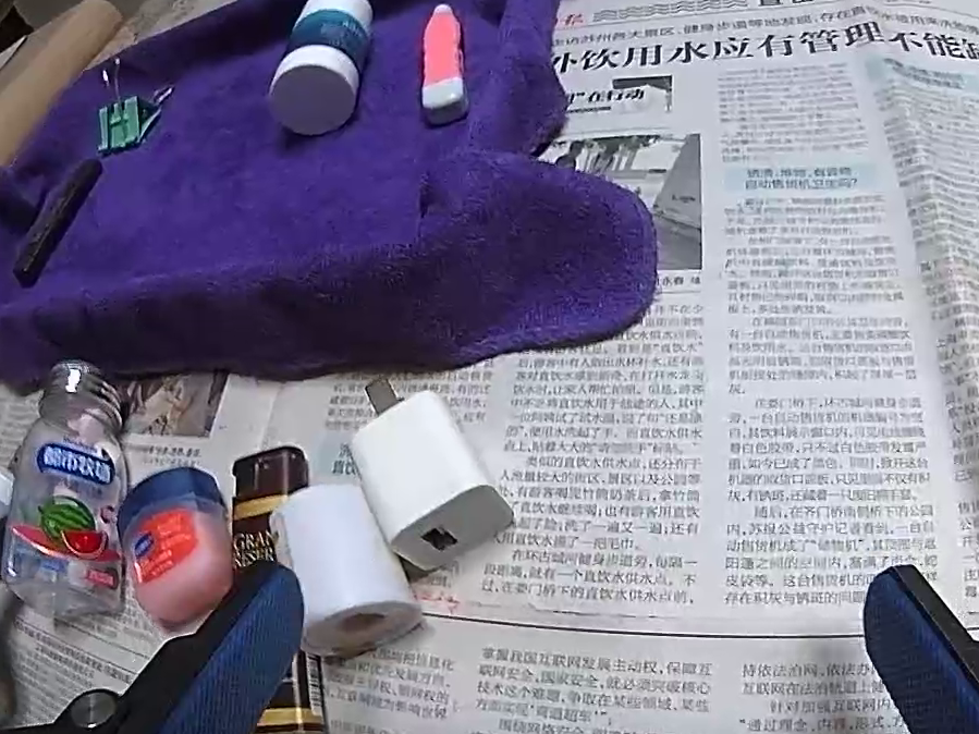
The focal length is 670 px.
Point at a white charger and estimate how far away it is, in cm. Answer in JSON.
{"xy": [430, 479], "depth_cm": 13.6}
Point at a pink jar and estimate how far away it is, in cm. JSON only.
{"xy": [174, 545], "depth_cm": 14.7}
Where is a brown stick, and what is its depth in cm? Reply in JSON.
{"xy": [266, 477], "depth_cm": 16.4}
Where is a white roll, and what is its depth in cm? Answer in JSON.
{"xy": [349, 572], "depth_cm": 12.9}
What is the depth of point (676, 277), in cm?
18.2
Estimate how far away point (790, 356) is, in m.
0.164
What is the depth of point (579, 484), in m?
0.158
